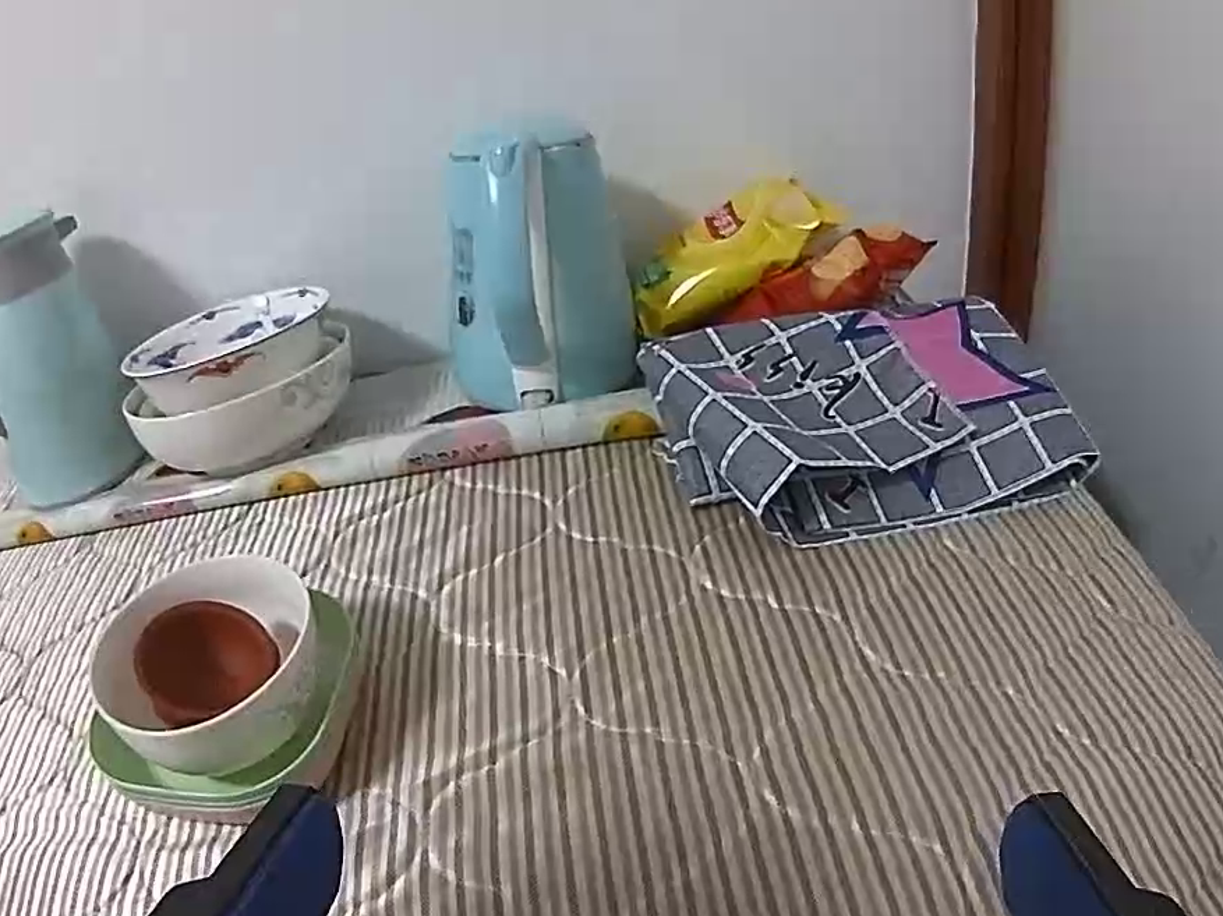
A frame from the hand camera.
Within the frame, could more equal-width items be lined up side by side to the left of the green plate at 140,777 than to its right? no
Panning which way, right or left, would bring the white bowl at 248,582 through the centre of the view before it exits? left
Suppose the picture is rotated 270 degrees clockwise. Is the white bowl at 248,582 then in the top or bottom half? bottom
Would it be wrong to say the pale blue jug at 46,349 is in the left half of the picture? no
If the picture were gradually cropped from its left side, which of the pale blue jug or the blue kettle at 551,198 would survive longer? the blue kettle
Which of the pale blue jug or the blue kettle sits with a smaller gap to the image's lower border? the pale blue jug
